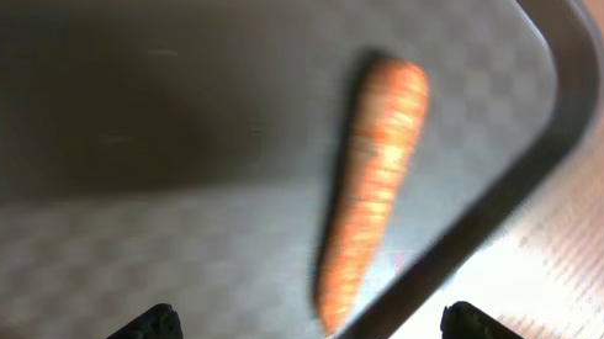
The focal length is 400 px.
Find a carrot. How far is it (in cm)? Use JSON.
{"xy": [395, 95], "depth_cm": 16.2}
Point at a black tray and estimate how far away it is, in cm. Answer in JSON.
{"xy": [128, 107], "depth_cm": 17.3}
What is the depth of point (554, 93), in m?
0.198
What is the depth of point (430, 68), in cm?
18.8
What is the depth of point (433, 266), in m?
0.200
